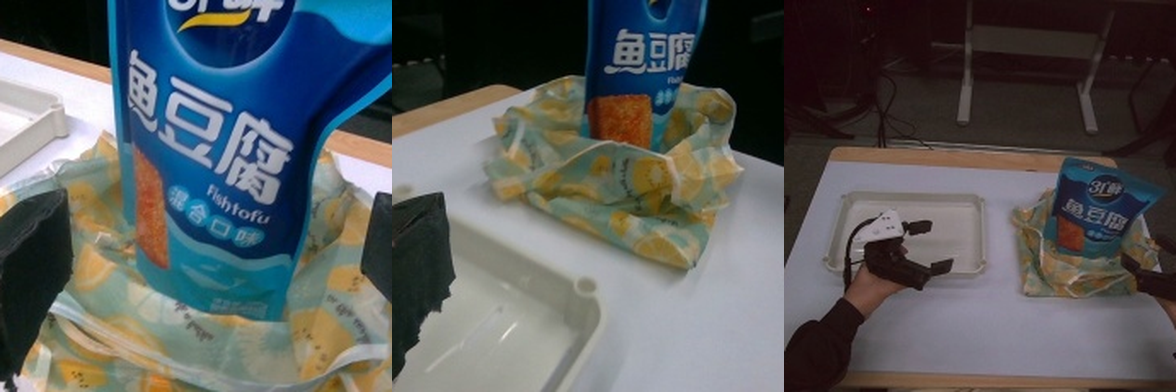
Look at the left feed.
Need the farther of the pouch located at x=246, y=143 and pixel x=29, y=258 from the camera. The pouch located at x=246, y=143.
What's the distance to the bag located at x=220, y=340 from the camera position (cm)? 17.7 centimeters.
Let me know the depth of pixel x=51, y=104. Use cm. 40.3 centimeters.
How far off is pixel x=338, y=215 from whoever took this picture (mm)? 262 millimeters.
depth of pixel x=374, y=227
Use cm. 9.2 centimeters.
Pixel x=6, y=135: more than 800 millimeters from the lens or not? Nope.
